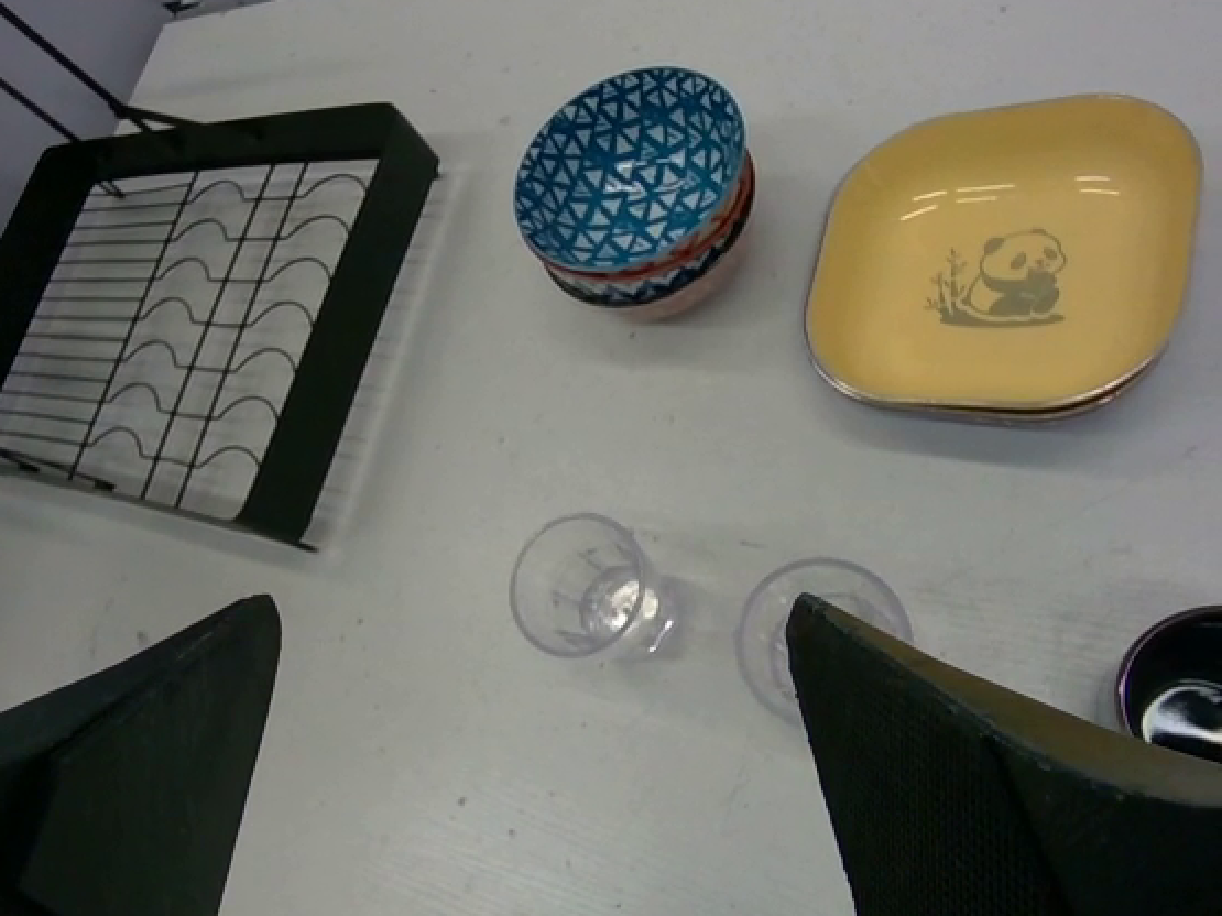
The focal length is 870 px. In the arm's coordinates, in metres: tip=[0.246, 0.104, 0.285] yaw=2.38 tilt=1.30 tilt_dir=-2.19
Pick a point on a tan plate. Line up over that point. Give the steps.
Tan plate: pixel (1005, 265)
Where the gripper would land: (821, 732)
Gap right in the picture ≈ 0.108 m
Gap up in the picture ≈ 0.195 m
Picture right, in the arm's axes = (cos(yaw), sin(yaw)) = (cos(2.38), sin(2.38)) = (-0.724, 0.690)
Picture up, in the arm's axes = (-sin(yaw), cos(yaw)) = (-0.690, -0.724)
Move = gap right * picture right + gap up * picture up = 0.108 * (-0.724, 0.690) + 0.195 * (-0.690, -0.724) = (-0.213, -0.067) m
Target = tip + move = (0.246, 0.104) + (-0.213, -0.067) = (0.033, 0.037) m
Distance to move = sqrt((-0.213)^2 + (-0.067)^2) = 0.223 m
Lined up before the move (within 0.02 m)? 0.223 >= 0.02, so no
